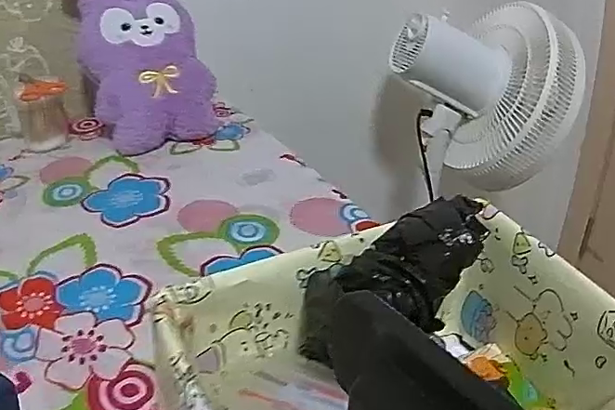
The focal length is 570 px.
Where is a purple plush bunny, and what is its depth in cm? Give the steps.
Location: (145, 79)
Edges: (87, 79), (196, 50)
Size in the image = √((196 − 87)² + (79 − 50)²) = 113 px
Actual size ≈ 12.7 cm
Depth = focal length × actual size / size in the image = 570 × 12.7 / 113 = 64.1 cm
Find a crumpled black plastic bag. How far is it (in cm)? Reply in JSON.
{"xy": [419, 252], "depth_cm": 26.1}
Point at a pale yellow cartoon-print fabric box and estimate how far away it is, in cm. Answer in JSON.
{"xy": [555, 313], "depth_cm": 25.8}
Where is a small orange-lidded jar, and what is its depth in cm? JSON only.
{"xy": [40, 116], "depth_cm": 62.0}
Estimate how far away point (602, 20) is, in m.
1.025
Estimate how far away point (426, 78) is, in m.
0.730
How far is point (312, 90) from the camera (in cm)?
85.4
